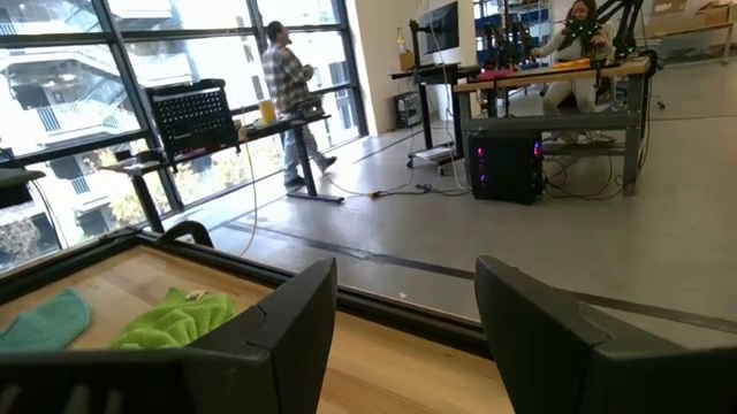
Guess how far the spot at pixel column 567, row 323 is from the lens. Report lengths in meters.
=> About 0.067 m from the camera.
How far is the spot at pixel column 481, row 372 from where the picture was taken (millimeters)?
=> It's roughly 293 mm from the lens.
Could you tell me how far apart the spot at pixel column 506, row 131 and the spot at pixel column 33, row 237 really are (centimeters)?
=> Just about 378.2 cm.
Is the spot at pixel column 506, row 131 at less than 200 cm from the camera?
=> No.
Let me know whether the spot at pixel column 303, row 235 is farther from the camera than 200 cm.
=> Yes.
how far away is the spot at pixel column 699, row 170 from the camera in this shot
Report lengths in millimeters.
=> About 2741 mm from the camera.
